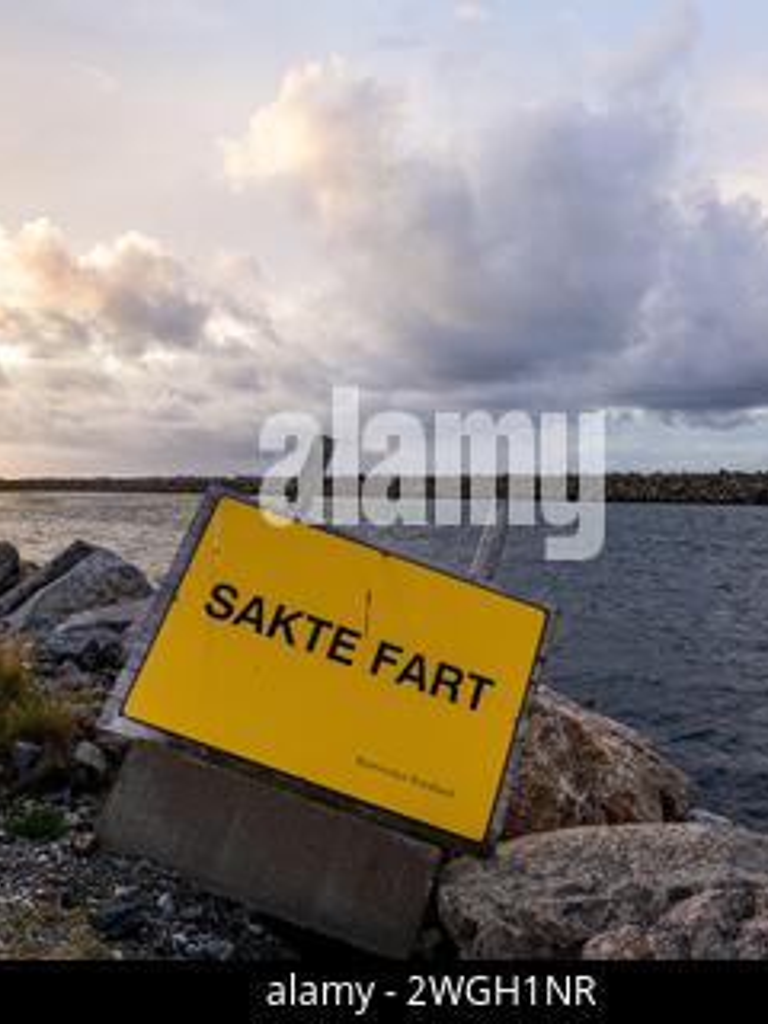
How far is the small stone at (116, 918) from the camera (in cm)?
515.2
